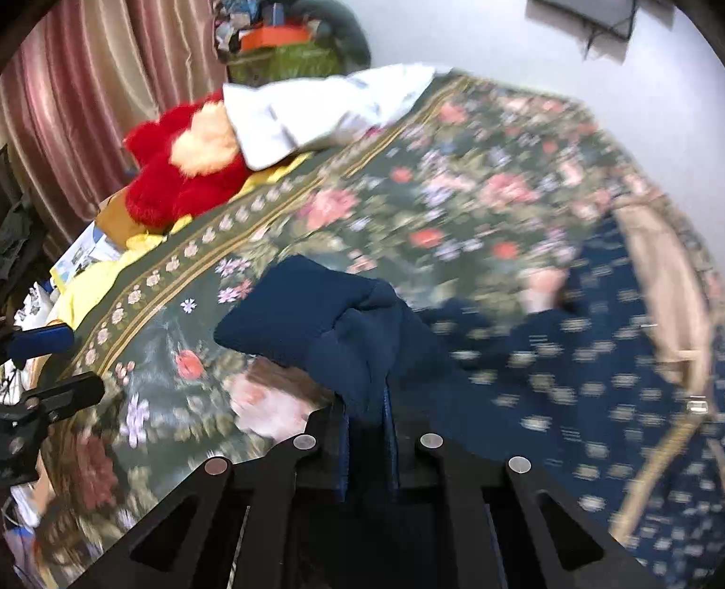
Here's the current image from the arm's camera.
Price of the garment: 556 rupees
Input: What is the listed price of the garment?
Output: 556 rupees
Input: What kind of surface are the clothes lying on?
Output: A floral-patterned cloth covering
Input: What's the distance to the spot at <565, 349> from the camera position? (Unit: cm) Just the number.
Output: 14.4
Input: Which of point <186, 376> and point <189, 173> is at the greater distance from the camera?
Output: point <189, 173>
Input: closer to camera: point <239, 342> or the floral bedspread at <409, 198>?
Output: point <239, 342>
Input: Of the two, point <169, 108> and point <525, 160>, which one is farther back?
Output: point <169, 108>
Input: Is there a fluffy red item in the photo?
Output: Yes, there is.
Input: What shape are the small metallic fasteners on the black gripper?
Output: The fasteners look round.
